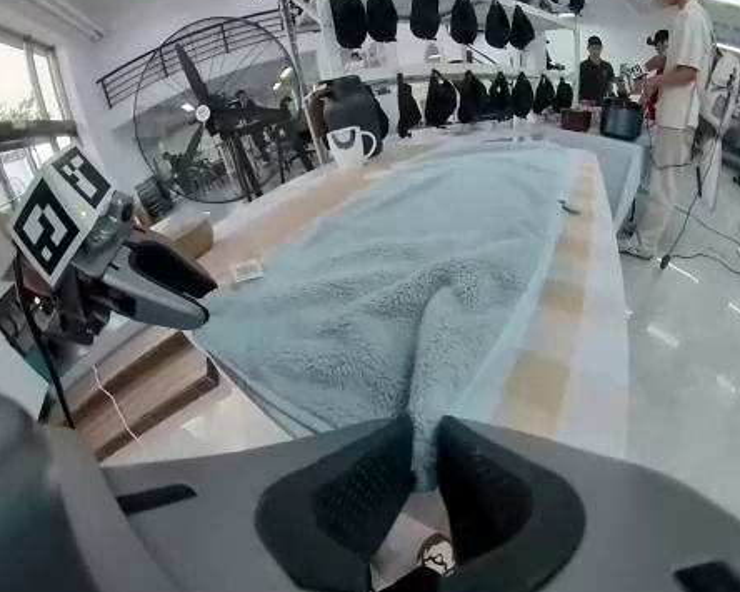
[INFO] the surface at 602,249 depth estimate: 6.5 inches
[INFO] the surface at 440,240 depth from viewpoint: 8.1 inches
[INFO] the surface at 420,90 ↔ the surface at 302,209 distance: 42.7 inches
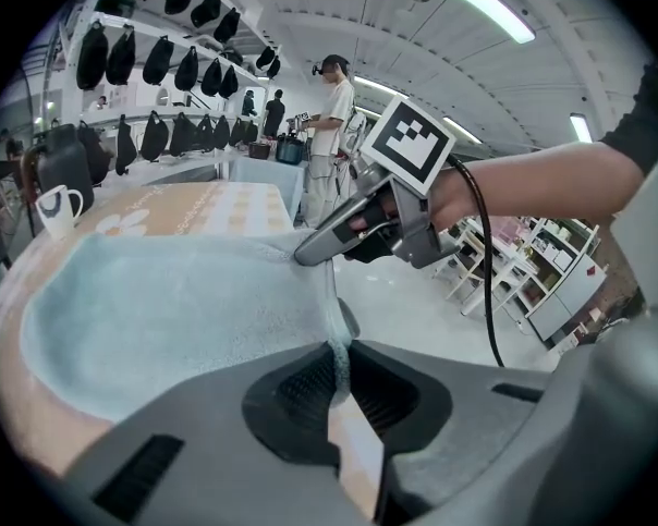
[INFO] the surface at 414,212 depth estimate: 4.8 inches
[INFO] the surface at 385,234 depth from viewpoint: 7.0 inches
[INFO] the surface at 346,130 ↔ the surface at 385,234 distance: 58.5 inches
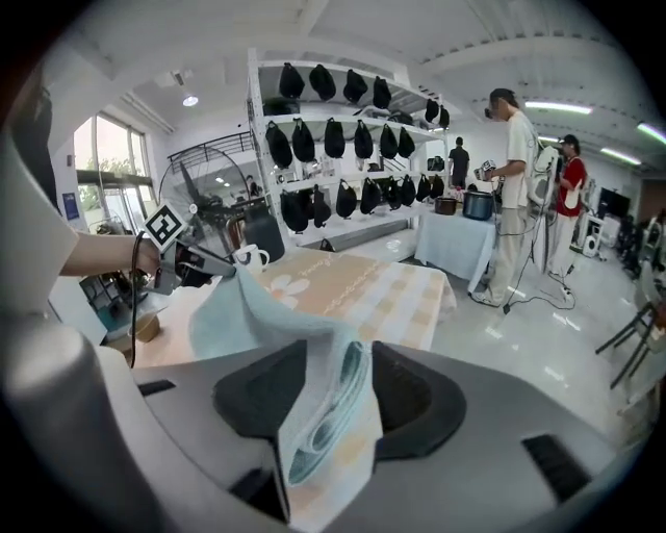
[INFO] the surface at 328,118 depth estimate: 31.9 inches
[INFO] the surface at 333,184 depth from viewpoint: 40.4 inches
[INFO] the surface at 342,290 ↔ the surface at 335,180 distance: 35.8 inches
